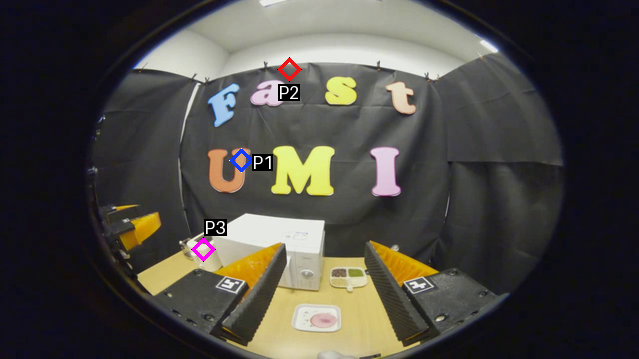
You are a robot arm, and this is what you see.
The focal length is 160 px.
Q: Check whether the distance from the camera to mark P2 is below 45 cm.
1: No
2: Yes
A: 1
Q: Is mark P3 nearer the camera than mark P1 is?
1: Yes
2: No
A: 1
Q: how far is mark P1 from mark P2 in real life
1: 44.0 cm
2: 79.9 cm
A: 2
